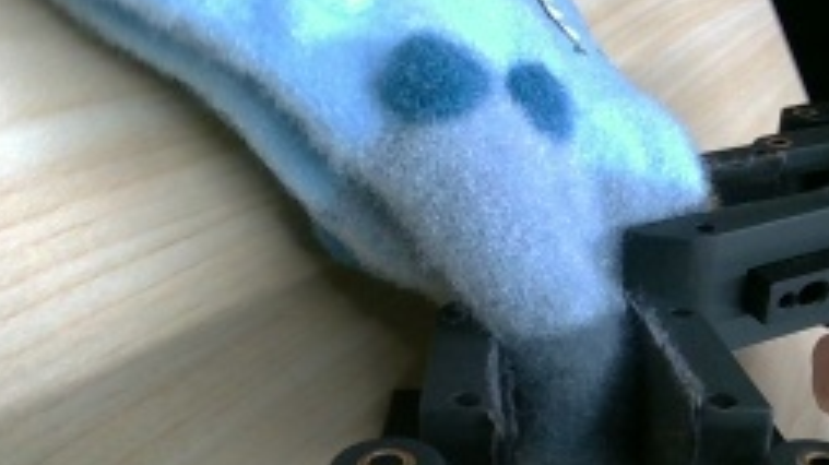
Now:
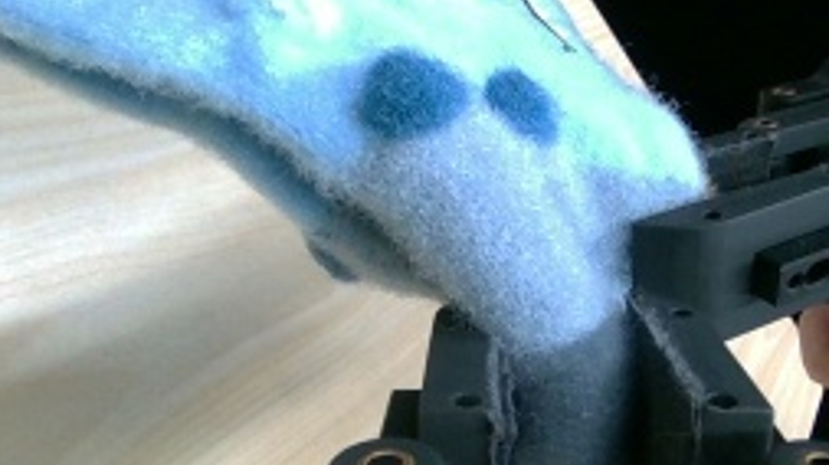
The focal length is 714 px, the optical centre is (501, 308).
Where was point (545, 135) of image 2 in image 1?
moved
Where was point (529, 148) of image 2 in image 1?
moved
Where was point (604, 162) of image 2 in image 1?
moved
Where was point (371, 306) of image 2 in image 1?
hidden
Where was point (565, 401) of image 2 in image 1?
moved
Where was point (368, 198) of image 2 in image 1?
moved
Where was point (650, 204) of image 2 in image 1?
moved
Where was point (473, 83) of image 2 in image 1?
moved
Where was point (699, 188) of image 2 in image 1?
moved
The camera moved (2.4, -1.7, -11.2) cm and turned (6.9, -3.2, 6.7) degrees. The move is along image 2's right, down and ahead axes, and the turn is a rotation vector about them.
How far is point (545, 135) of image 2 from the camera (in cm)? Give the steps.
Match in image 1: it moved, so can't triangulate
Depth by eye ≈ 9.9 cm
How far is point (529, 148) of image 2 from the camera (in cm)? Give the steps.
Match in image 1: it moved, so can't triangulate
Depth by eye ≈ 9.6 cm
